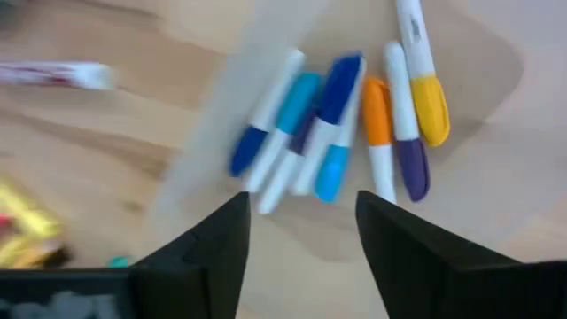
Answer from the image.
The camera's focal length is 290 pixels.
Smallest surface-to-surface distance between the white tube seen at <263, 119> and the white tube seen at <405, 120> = 4cm
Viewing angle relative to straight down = 22 degrees
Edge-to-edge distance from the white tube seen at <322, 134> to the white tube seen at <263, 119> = 2cm
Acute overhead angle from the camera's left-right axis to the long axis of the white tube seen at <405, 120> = 78 degrees
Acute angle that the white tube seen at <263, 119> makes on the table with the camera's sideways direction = 64 degrees
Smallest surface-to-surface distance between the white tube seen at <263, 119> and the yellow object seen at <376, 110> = 4cm
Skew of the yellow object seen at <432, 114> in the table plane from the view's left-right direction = 71 degrees
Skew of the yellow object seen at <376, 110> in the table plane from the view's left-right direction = 79 degrees
